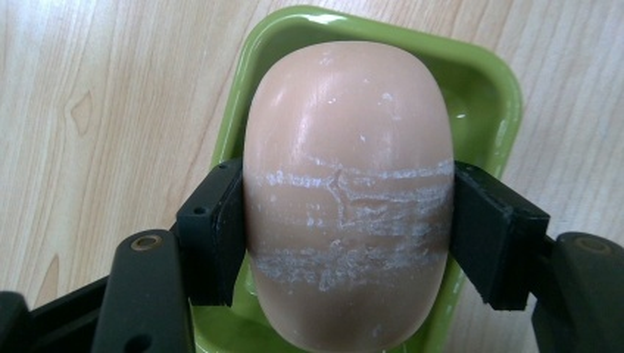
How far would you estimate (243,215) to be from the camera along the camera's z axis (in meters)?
0.084

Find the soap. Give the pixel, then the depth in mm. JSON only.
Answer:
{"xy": [346, 183], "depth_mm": 67}

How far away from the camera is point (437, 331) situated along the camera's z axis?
0.336ft

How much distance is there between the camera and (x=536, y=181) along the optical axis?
125mm

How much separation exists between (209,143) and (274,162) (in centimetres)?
8.2

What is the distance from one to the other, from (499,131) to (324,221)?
64 millimetres

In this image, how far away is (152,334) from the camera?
4.6cm

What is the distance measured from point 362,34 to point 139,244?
85 mm

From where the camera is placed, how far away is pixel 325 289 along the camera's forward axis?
73 millimetres

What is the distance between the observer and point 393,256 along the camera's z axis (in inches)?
2.82

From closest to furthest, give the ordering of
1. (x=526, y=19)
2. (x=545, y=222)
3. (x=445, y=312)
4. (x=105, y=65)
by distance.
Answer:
1. (x=545, y=222)
2. (x=445, y=312)
3. (x=526, y=19)
4. (x=105, y=65)

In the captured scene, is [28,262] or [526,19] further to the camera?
[28,262]

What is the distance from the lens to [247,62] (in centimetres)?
10.3

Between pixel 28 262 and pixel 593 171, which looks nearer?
pixel 593 171

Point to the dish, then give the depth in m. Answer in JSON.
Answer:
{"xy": [486, 94], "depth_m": 0.100}

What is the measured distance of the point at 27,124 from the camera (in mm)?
155

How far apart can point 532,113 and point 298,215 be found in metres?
0.109

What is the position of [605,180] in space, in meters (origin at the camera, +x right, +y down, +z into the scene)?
(0.113, 0.001, 0.122)

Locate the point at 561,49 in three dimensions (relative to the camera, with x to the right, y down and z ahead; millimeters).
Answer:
(95, -49, 121)
